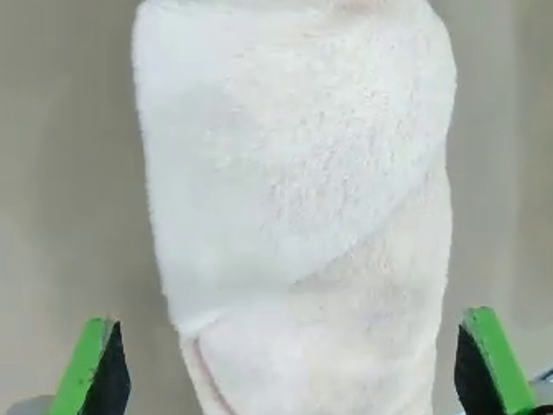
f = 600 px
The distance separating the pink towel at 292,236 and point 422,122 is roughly 0.039 m.
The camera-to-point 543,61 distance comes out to 0.206 m.
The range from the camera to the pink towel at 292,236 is 0.134 m.
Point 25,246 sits 0.181 m from the camera.
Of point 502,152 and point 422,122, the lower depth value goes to point 422,122.
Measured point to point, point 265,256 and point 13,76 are 0.089 m apart.
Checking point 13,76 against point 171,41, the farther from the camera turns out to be point 13,76.
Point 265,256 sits 0.137 m from the camera.
